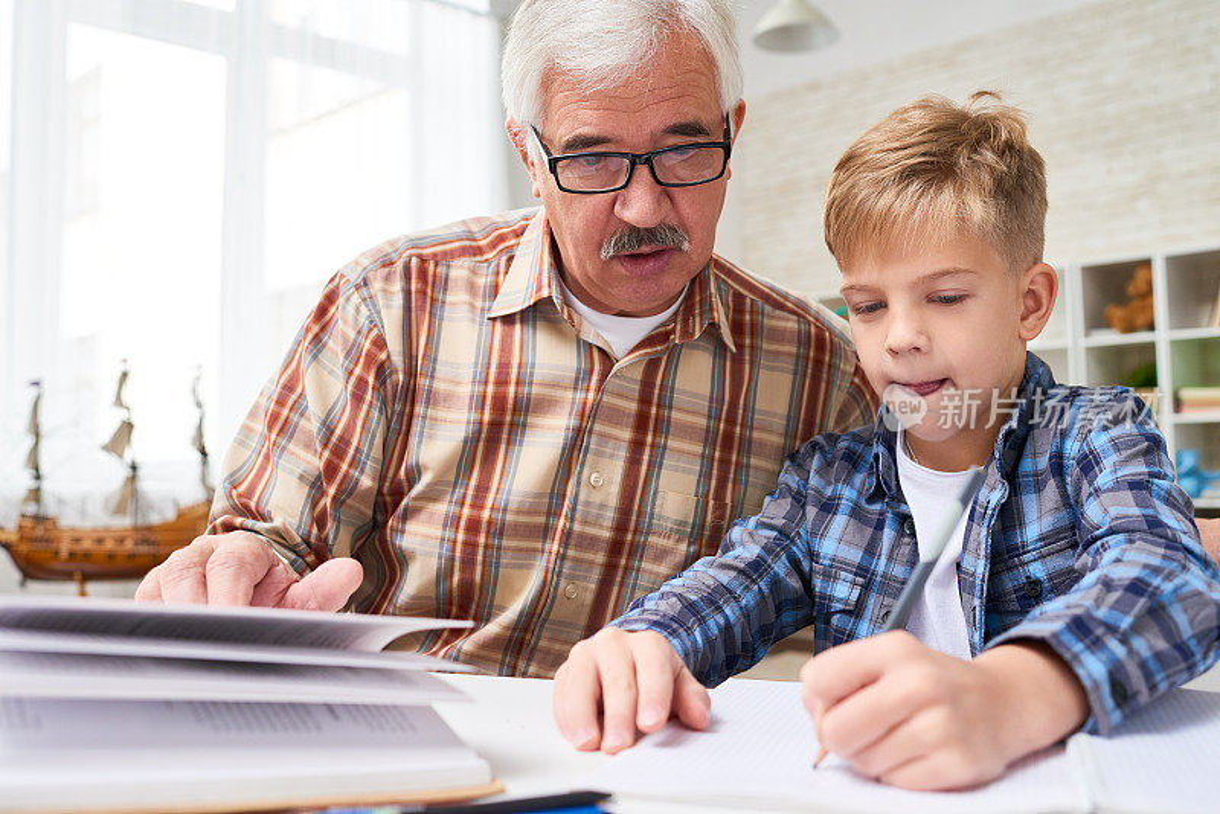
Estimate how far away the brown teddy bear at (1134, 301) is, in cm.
439.5
